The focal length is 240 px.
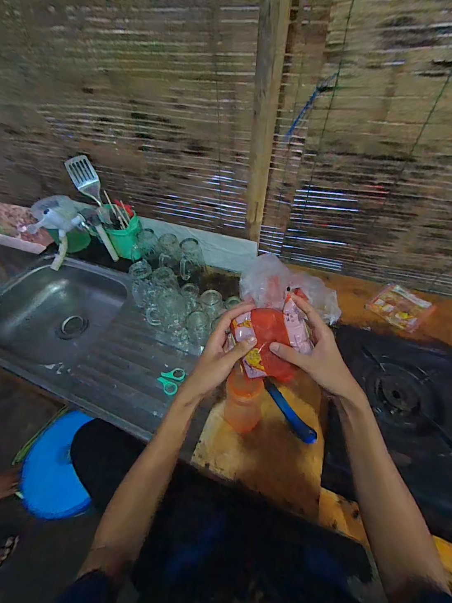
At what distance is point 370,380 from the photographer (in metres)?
0.584

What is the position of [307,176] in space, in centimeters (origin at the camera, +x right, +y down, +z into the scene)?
(21.8, -33.4, 64.7)

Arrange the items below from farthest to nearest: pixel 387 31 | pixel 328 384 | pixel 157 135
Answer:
pixel 157 135 → pixel 387 31 → pixel 328 384

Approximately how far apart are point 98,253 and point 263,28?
3.007ft

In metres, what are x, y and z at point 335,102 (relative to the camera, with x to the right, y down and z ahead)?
(0.237, -0.432, 0.526)

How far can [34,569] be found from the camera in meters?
1.094

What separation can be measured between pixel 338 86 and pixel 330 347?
21.43 inches

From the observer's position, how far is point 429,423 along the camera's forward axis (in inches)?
19.90

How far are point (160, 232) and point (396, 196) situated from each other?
0.688 m

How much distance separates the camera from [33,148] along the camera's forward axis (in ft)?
3.242

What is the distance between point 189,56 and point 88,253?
0.755 m

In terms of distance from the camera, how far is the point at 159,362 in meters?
0.664

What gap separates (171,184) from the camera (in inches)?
33.96

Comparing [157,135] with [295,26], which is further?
[157,135]

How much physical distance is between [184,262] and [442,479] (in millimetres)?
779

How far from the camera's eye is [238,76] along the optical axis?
568 millimetres

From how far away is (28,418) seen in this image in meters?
1.311

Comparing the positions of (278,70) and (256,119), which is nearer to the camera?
(278,70)

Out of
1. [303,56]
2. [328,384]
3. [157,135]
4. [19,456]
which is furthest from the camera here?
[19,456]

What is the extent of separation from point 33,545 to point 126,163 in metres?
1.693

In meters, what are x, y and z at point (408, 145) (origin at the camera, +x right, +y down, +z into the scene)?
(0.402, -0.344, 0.534)

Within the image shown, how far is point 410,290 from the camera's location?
747mm

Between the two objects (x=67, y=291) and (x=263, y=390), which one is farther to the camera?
(x=67, y=291)
